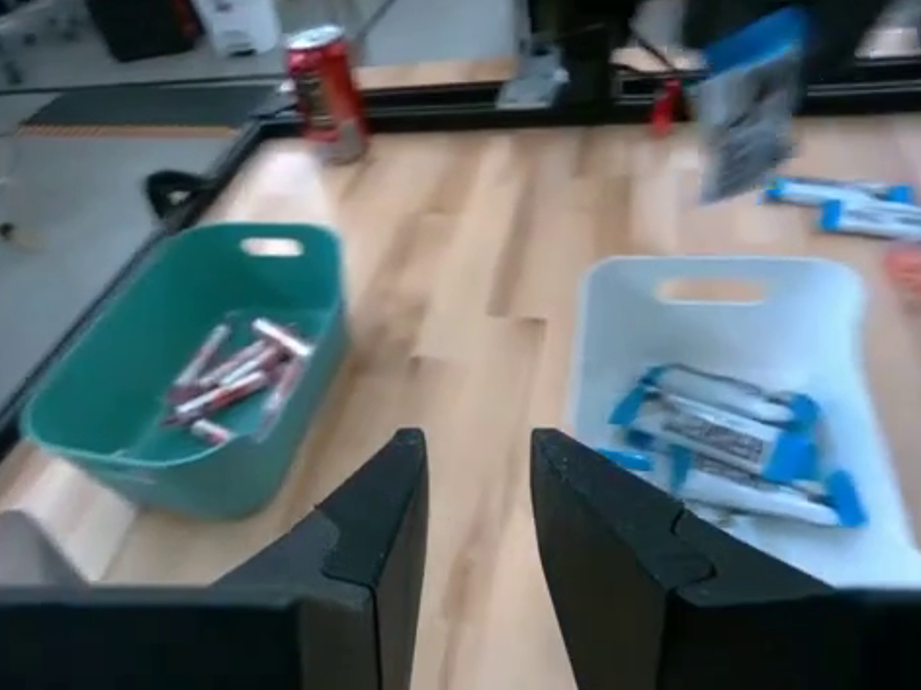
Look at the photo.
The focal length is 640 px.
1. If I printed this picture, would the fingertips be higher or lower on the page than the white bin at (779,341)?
lower
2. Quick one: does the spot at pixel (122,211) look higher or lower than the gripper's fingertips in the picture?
higher
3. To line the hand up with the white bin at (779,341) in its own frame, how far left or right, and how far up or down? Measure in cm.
right 19.3 centimeters and down 6.6 centimeters
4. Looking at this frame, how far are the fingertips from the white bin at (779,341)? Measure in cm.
31.8 centimeters
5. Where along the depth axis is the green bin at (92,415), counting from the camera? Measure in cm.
40.1 centimeters
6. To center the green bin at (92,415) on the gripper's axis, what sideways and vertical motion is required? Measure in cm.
left 22.1 centimeters and down 12.4 centimeters
